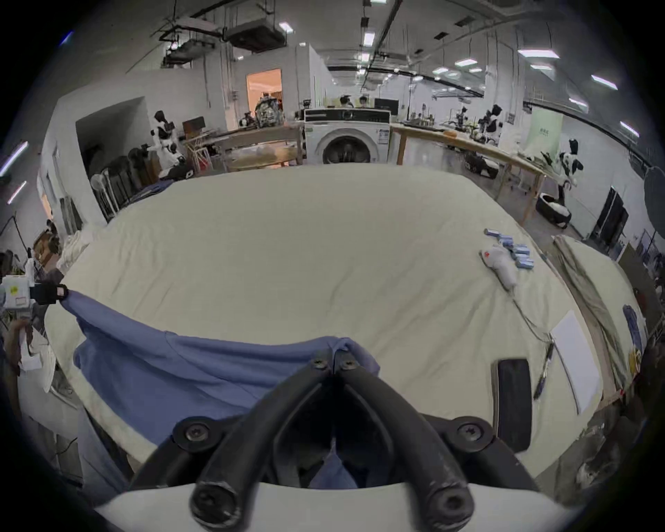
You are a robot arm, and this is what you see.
Compare the depth of the point at 388,256 and the point at 293,325; which is closer to the camera? Use a full sentence.
Of the point at 388,256 and the point at 293,325, nearest the camera position is the point at 293,325.
how much behind the point at 232,215 is the point at 196,120
Use a full sentence.
From the viewpoint, the point at 196,120 is farther than the point at 232,215 by approximately 113 inches.
Depth-wise, which is further back, the point at 180,178 or the point at 456,330? Use a full sentence.
Of the pair the point at 180,178 and the point at 456,330, the one farther out is the point at 180,178.
depth from camera for the point at 503,299
Use a full sentence.
The point at 503,299 has a depth from the camera of 12 inches.
Between the point at 232,215 and the point at 456,330, what's the distance? Use a full sentence.
The distance from the point at 232,215 to the point at 456,330 is 25 inches.
